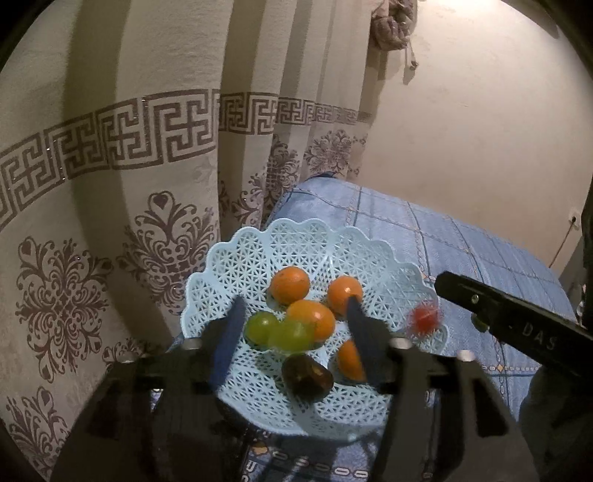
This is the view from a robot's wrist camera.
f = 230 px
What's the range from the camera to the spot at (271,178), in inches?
The depth is 16.5 inches.
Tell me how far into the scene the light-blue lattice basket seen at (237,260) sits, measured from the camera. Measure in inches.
That's 8.7 inches.
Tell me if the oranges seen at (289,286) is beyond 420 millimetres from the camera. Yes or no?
no
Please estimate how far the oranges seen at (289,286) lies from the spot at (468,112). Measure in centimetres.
Around 119.7 centimetres.
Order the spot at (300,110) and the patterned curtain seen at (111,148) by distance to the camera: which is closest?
Looks like the patterned curtain seen at (111,148).
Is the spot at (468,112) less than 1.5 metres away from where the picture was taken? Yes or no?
yes
